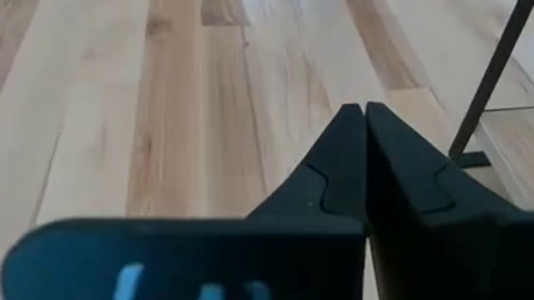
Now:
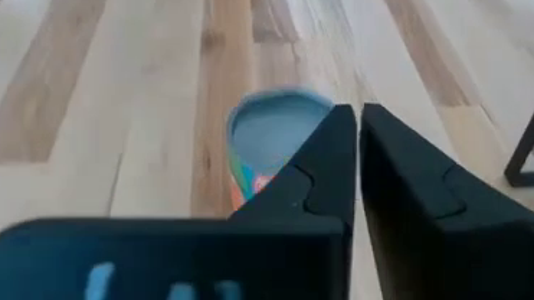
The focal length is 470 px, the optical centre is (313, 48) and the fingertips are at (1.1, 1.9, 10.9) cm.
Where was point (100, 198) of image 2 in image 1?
[32, 189]
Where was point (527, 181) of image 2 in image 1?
[469, 161]
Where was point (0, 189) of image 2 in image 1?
out of view
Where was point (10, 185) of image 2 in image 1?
out of view
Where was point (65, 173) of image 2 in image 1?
out of view
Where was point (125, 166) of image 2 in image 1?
[59, 155]
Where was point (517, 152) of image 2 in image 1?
[460, 132]
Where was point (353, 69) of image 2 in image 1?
[303, 54]
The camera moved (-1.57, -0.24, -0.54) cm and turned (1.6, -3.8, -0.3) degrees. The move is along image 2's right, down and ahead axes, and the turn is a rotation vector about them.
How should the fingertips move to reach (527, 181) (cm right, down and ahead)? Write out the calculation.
In image 1: (469, 161)
Lens distortion: small
Without the rotation = (469, 161) rotated by (-1.6, 3.8, 0.3) degrees = (505, 179)
Parallax in x = 505 − 527 = -22 px
Pixels from centre = 505 − 313 = 192 px
Depth = (focal length × move right − pixels from centre × move ahead) ÷ parallax = (470 × (-1.57) − 192 × (-0.54)) ÷ (-22) = (-737.9 − (-103.68)) ÷ (-22) = -634.22 ÷ (-22) = 28.8 cm
Right of the camera = (x − centre x) × depth ÷ focal length = (527 − 313) × 28.8 ÷ 470 = 13.1 cm
Down from the camera = (y − centre y) × depth ÷ focal length = (181 − 48) × 28.8 ÷ 470 = 8.1 cm
From the fingertips = (right, down, depth) − fingertips = (13.1, 8.1, 28.8) − (1.1, 1.9, 10.9) = (12.0, 6.2, 17.9) cm
Would the fingertips close on that exact spot? no
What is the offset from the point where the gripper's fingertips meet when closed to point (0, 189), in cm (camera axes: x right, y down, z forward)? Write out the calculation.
In image 1: out of view, so can't triangulate
Depth by eye ≈ 26.5 cm
Right of the camera ≈ -17.9 cm
Down from the camera ≈ 8.1 cm
From the fingertips = (right, down, depth) − fingertips = (-17.9, 8.1, 26.5) − (1.1, 1.9, 10.9) = (-19.0, 6.2, 15.6) cm
Would the fingertips close on that exact spot? no
